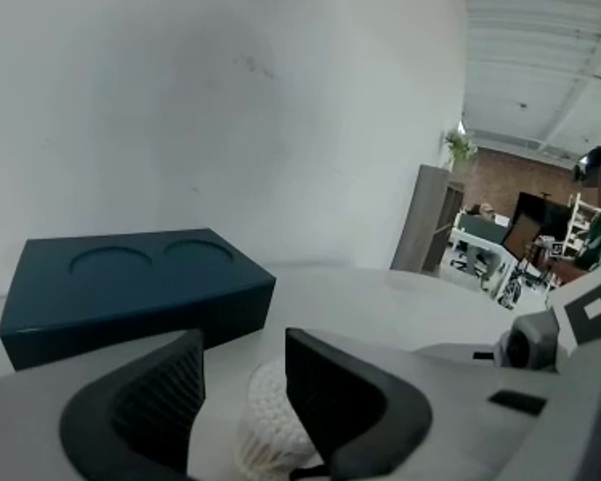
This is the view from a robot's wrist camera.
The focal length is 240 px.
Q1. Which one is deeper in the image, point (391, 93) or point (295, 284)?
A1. Point (391, 93).

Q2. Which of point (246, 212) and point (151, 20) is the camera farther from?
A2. Point (246, 212).

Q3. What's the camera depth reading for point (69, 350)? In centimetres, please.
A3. ~11.5 cm.

